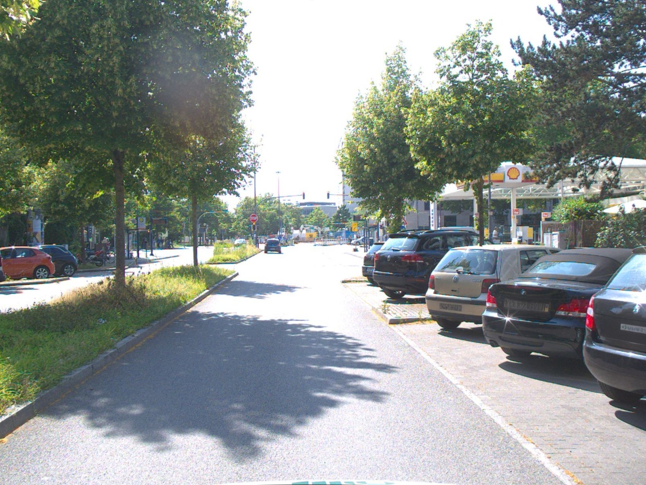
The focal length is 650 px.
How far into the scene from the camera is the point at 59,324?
31.5ft

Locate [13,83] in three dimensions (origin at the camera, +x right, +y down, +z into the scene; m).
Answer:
(-5.87, -2.87, 12.21)

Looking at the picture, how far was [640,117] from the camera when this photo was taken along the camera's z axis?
80.4 feet

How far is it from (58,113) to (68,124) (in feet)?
1.11

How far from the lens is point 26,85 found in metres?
12.1

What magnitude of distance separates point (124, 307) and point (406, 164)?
565 inches

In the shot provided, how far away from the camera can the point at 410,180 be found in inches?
974

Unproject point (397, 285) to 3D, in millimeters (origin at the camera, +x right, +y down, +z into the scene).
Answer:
(1853, 1030, 16287)

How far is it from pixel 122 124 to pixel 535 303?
8.29 metres

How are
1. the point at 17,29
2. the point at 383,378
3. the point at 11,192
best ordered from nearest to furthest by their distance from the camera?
the point at 17,29 < the point at 383,378 < the point at 11,192

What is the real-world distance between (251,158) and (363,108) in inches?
186

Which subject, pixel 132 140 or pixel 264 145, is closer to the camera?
pixel 132 140

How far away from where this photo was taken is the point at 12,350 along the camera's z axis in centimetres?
747

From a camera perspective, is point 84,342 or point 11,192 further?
point 11,192

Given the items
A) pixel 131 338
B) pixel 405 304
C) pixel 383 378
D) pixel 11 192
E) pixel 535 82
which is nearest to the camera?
pixel 383 378

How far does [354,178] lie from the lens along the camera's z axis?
25.6 m

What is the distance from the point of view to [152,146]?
42.8ft

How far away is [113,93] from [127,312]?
3.86 metres

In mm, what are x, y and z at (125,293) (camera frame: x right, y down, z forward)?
(-3894, 952, 12783)

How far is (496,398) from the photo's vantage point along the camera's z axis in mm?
6501

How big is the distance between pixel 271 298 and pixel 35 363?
10.6m

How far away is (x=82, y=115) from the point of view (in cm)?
1317

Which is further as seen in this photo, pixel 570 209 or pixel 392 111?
pixel 570 209
